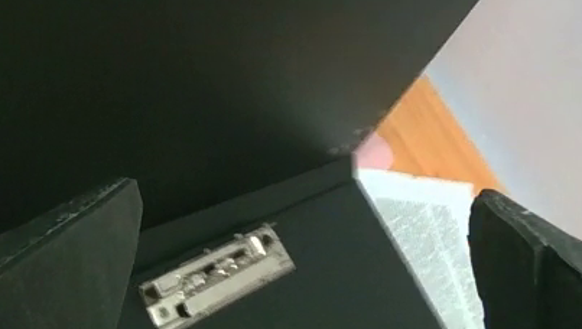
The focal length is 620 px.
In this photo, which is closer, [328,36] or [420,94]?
[328,36]

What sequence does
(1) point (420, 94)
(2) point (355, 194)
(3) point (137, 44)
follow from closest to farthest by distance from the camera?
(3) point (137, 44), (2) point (355, 194), (1) point (420, 94)

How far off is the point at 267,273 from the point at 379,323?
8.9cm

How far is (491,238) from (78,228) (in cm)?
8.0

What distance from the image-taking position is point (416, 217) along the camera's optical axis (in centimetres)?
49.3

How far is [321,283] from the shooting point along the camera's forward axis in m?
0.388

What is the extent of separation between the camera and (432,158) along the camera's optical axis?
0.555 meters

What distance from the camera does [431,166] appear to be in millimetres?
548

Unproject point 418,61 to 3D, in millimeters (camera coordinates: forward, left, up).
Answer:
(385, -81, 65)

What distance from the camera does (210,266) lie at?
342mm

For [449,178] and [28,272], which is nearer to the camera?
[28,272]

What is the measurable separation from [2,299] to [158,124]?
0.170 meters

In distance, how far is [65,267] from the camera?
0.111 metres

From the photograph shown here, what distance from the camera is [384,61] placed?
1.153 ft

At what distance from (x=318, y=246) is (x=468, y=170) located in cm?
24.7

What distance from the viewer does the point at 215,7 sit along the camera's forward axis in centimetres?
21.9

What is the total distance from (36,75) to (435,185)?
40.0cm

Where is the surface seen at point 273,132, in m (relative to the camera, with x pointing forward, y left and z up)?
(0.333, 0.009, 0.018)

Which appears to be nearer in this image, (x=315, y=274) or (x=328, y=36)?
(x=328, y=36)

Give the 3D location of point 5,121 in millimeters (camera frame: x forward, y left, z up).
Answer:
(201, 90, 14)

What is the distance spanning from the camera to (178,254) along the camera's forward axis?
1.093 feet

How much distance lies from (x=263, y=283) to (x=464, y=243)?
229mm

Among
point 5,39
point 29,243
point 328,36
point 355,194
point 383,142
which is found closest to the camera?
point 29,243
